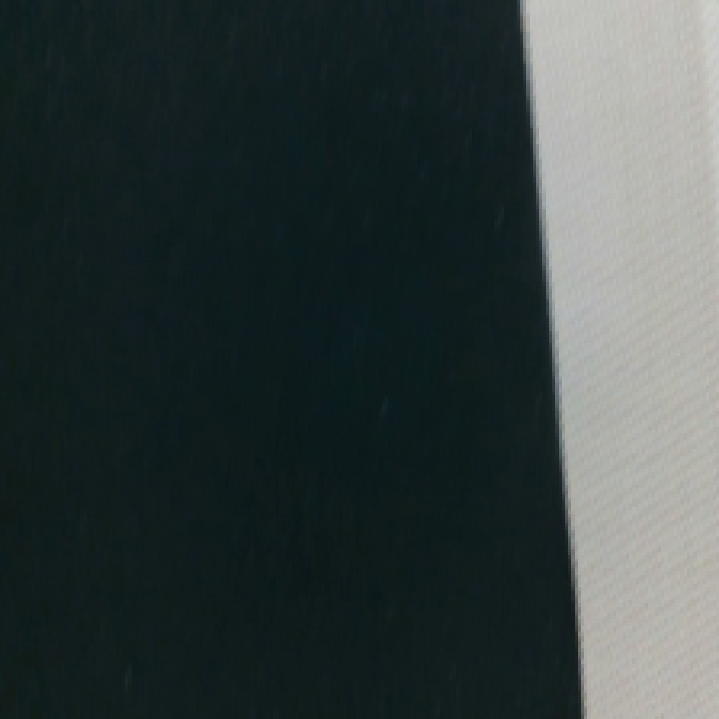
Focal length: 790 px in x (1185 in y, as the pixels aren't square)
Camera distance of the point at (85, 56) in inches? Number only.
7.1
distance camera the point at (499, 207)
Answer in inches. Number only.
7.4
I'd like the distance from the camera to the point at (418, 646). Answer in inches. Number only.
7.5
